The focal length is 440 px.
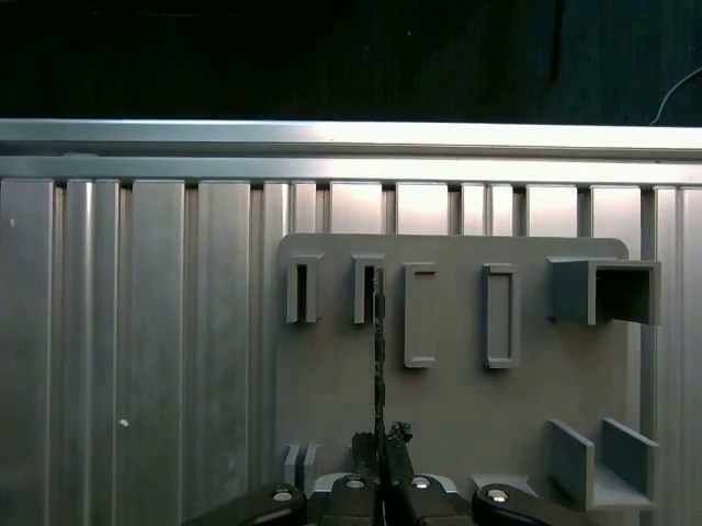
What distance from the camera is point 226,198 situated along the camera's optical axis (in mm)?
258

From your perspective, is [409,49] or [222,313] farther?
[409,49]

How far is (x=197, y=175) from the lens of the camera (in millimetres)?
258

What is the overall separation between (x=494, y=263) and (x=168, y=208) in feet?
0.640

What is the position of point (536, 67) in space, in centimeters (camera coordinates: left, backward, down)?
(-47.2, -108.4, -50.8)

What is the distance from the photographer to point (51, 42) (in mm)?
1037

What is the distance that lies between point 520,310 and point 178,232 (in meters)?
0.207

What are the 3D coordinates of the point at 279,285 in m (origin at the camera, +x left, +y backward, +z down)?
(0.041, -0.255, 0.010)

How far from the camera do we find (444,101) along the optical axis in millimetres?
1070

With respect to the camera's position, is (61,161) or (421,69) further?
(421,69)

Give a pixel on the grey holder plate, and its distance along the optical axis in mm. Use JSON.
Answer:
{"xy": [461, 384], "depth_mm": 254}

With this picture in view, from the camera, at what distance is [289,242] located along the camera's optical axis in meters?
0.253

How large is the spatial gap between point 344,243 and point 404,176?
0.177 feet

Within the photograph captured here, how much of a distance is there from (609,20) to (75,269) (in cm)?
134.8

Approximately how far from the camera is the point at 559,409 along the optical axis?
0.254 meters

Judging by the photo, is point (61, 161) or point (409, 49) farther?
point (409, 49)

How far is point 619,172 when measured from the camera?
0.262 metres

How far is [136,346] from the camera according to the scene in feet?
0.842
